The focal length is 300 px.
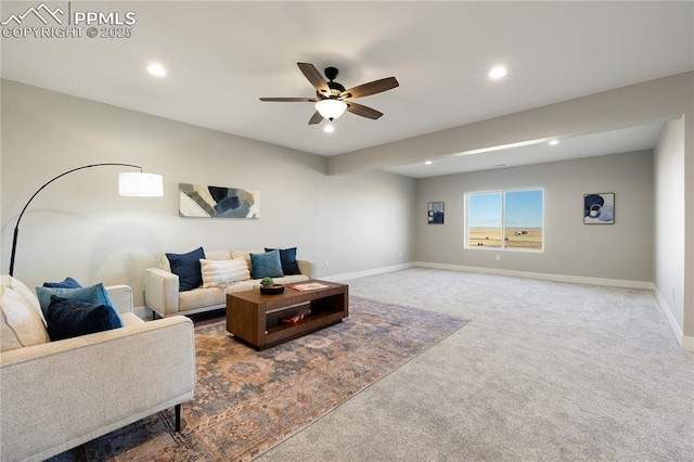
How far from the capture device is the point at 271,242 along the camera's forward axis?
5316 millimetres

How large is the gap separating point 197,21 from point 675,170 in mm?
5051

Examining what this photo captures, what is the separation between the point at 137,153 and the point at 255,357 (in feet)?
10.1

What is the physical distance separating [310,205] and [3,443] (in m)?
5.02

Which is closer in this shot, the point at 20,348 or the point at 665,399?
the point at 20,348

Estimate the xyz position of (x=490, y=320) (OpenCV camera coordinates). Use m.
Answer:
(1.83, 1.14, 3.76)

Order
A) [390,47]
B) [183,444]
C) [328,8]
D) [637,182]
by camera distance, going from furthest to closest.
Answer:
[637,182] > [390,47] > [328,8] > [183,444]

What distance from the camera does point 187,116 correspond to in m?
4.01

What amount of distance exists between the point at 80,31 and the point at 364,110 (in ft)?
7.85

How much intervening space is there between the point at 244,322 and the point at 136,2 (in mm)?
2633

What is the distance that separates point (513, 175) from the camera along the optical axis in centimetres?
711

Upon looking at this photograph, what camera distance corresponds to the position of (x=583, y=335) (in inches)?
127

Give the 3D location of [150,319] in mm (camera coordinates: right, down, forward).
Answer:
(-2572, 1155, 3859)

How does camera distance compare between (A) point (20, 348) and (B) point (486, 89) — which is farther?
(B) point (486, 89)

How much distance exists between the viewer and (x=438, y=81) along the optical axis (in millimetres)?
3070

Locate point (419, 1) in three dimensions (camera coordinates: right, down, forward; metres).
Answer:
(0.48, -1.53, 1.97)

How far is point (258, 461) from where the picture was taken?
1497mm

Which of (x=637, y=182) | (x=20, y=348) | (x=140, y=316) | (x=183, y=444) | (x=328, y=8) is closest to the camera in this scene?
(x=20, y=348)

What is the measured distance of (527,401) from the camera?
202cm

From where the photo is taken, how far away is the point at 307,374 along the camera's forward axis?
2.37 m

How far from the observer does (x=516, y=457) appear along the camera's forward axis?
1533 millimetres

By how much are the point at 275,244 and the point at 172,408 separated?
3.56 m

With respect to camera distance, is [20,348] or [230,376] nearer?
[20,348]
